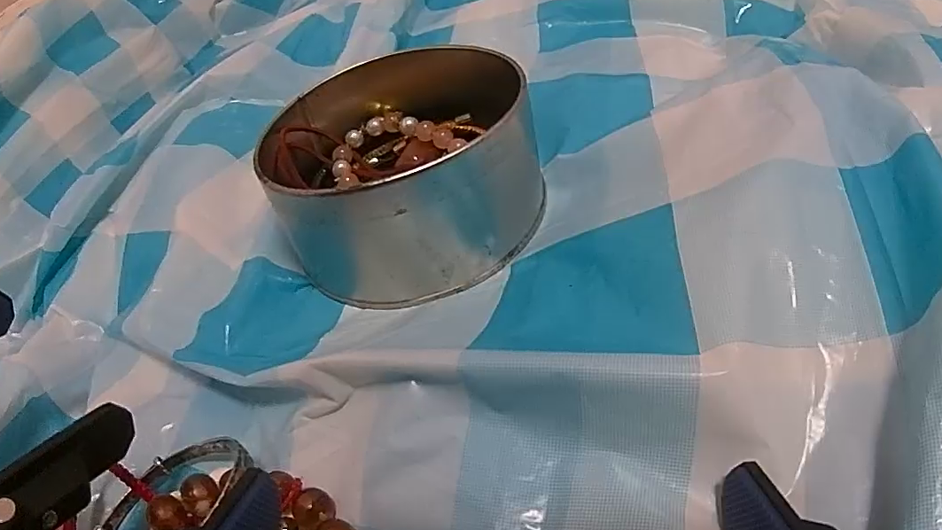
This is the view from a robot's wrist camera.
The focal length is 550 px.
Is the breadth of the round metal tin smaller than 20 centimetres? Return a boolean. true
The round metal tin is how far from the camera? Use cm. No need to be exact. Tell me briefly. Its depth is about 16 centimetres.
